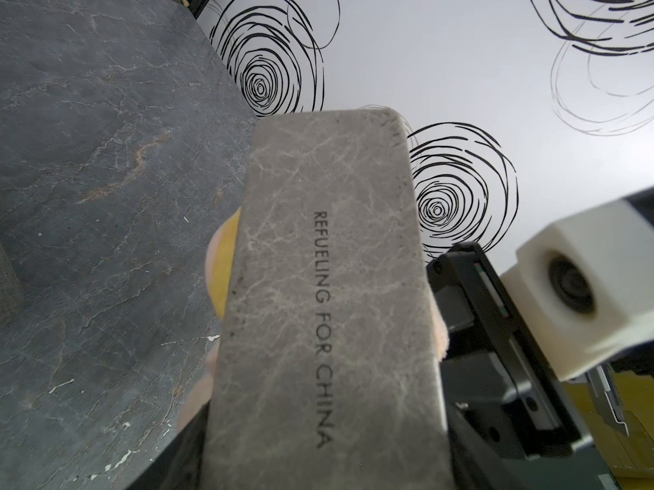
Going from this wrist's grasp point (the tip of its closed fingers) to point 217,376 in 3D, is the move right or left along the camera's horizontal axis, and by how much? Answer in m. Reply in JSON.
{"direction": "left", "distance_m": 0.032}

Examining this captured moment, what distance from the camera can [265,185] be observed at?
106 millimetres

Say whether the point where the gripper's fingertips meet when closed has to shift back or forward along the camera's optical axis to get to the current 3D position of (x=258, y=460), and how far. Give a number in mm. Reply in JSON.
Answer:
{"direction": "back", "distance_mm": 24}

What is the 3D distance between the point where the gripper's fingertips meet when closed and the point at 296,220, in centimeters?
6.1

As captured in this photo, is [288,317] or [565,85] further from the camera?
[565,85]

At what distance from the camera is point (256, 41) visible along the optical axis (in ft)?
2.09

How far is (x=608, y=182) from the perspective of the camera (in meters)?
0.53

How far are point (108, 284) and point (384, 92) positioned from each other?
22.68 inches

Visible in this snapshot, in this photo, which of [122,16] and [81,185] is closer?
[81,185]

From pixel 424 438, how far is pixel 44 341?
28.8 centimetres

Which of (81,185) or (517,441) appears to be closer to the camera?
(517,441)

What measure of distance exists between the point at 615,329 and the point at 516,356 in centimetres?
6.9

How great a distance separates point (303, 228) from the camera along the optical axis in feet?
0.32

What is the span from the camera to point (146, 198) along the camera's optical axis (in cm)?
33.5

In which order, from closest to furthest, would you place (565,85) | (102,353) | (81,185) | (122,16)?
(102,353), (81,185), (122,16), (565,85)

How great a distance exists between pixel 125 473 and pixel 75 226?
283 mm

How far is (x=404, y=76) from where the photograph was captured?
566 mm

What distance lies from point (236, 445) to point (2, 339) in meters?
0.25

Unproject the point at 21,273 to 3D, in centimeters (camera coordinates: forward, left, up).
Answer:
(22.1, 24.6, -2.2)

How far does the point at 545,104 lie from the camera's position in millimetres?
511

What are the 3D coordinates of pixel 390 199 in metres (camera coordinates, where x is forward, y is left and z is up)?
(0.101, -0.023, 0.016)

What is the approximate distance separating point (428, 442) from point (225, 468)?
0.05 meters

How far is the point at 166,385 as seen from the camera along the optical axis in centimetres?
27.0

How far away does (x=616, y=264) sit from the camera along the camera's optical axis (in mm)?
70

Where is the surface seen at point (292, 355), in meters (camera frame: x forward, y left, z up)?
(0.081, 0.010, -0.031)

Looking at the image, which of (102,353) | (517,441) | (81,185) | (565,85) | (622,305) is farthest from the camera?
(565,85)

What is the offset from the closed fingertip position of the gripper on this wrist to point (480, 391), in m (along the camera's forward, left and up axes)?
(0.026, -0.068, -0.010)
